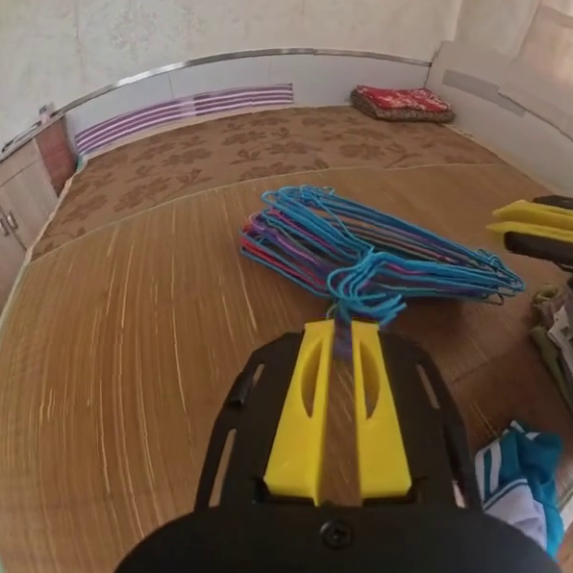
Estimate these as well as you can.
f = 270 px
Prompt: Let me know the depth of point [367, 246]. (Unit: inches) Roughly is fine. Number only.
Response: 14

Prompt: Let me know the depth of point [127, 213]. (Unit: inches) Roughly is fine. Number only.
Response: 30

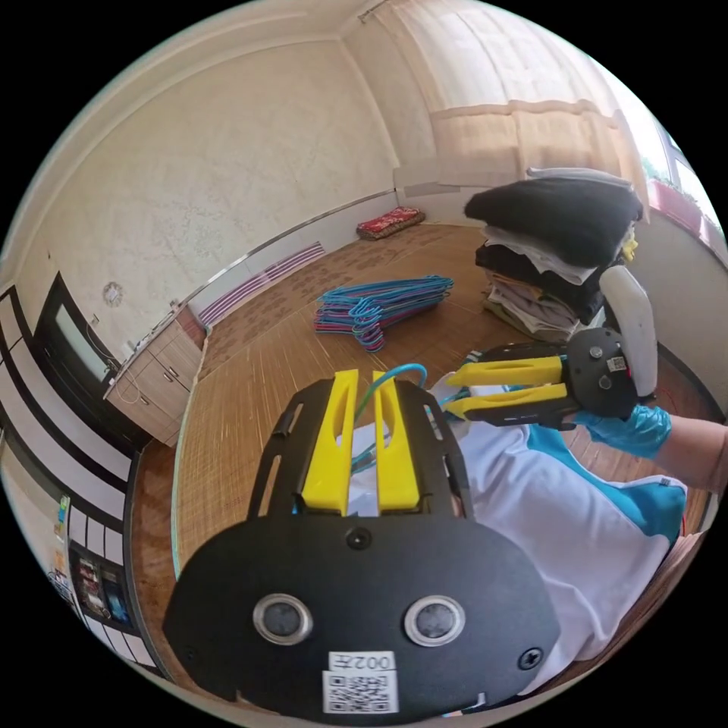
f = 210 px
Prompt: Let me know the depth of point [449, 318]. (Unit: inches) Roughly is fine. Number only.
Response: 24

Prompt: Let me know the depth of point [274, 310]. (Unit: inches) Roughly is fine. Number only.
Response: 48

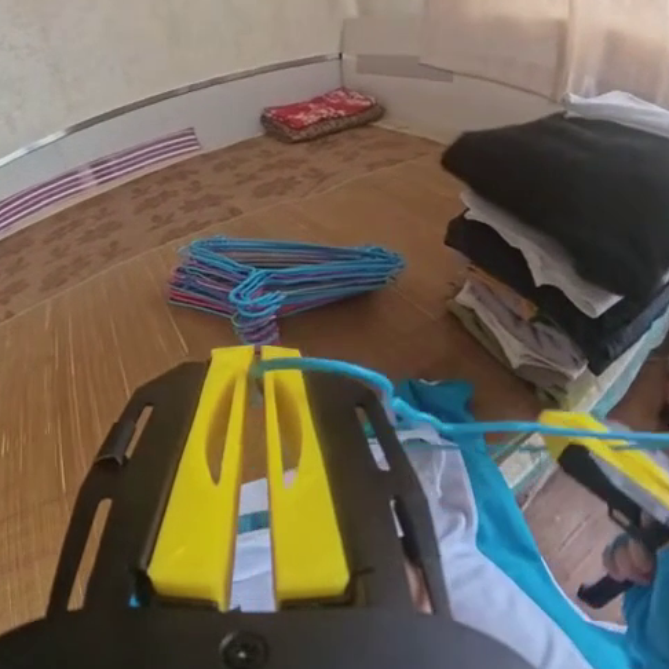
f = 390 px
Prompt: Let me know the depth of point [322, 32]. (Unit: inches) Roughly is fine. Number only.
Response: 72

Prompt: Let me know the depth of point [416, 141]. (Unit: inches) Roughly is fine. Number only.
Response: 63

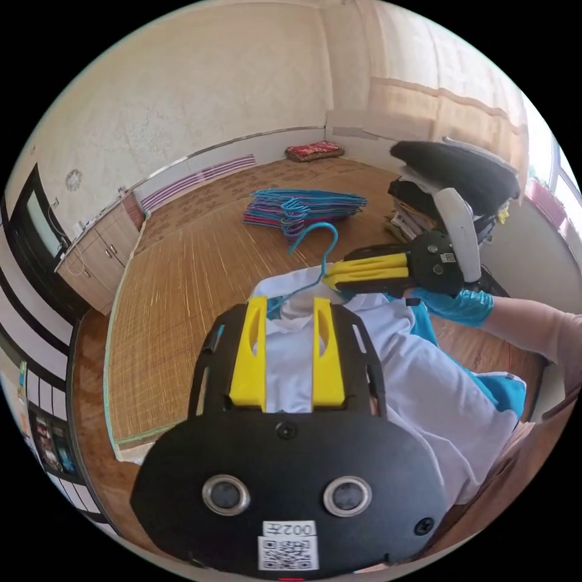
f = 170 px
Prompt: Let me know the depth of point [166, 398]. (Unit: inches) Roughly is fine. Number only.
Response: 12

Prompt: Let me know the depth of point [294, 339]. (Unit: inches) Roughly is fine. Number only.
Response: 13

